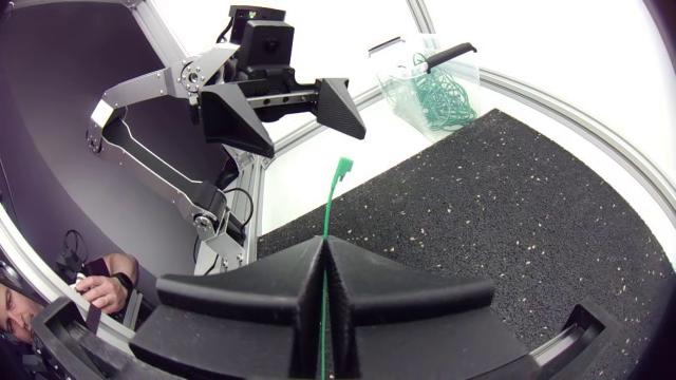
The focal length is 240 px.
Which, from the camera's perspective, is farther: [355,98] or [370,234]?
[355,98]

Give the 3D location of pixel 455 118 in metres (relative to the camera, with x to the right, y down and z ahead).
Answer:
(0.258, -0.120, 0.427)

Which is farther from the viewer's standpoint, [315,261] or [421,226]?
[421,226]

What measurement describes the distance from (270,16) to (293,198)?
408 millimetres

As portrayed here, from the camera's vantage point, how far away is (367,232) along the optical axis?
1.197ft

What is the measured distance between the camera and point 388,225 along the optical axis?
35.6 centimetres

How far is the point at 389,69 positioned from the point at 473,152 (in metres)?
0.22

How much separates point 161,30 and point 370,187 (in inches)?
28.92

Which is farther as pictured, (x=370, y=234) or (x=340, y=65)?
(x=340, y=65)

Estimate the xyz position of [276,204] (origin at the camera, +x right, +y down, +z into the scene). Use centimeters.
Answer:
(-12.6, 6.4, 57.1)

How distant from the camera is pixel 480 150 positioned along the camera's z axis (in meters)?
0.36

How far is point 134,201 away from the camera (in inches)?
44.87

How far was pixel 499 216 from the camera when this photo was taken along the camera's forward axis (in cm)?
26.3

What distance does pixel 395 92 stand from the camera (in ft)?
1.61

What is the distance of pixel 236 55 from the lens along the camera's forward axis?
0.24m

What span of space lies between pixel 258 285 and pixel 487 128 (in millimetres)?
489

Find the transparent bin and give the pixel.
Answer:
(428, 84)

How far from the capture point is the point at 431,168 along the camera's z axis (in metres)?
0.40
